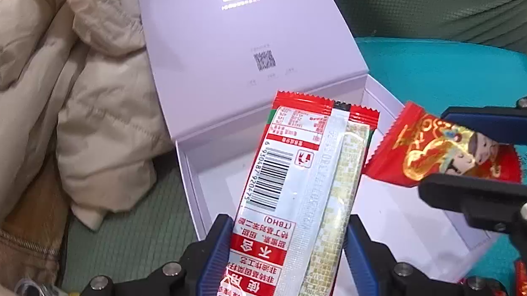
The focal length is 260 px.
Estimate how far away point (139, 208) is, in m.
0.255
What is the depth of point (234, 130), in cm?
25.1
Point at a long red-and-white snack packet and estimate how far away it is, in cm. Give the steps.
Pixel: (297, 211)
Endpoints: (238, 208), (342, 241)
Size in the image = √((342 - 238)² + (241 - 208)²) = 109 px
True size ≈ 4.9 cm
Distance from the camera = focal length · true size / size in the image = 260 · 4.9 / 109 = 11.7 cm
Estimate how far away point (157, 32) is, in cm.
22.7
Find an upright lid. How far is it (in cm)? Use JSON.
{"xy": [234, 17], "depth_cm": 24.5}
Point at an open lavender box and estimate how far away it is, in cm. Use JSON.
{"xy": [217, 186], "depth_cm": 26.0}
